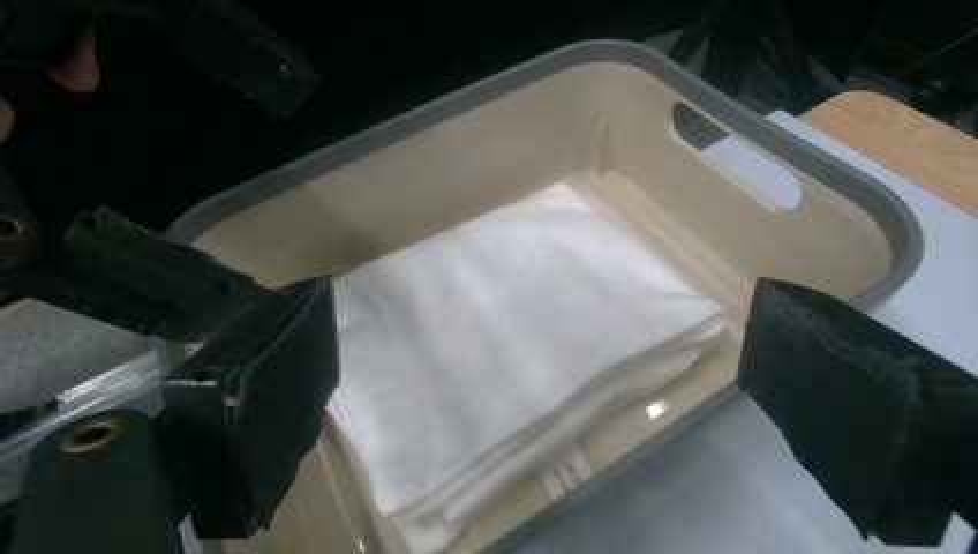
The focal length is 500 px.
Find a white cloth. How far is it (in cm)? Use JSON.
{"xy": [520, 322], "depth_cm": 23.5}
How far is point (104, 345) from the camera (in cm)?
111.0
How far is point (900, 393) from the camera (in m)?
0.062
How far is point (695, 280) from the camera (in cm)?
27.8
